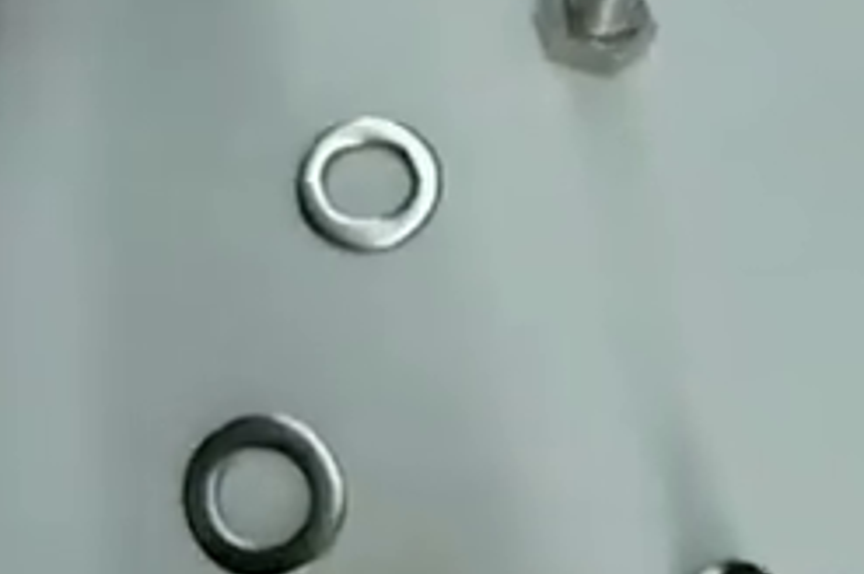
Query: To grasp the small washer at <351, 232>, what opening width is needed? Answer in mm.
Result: 34 millimetres
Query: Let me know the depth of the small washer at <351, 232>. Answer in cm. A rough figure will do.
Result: 17 centimetres
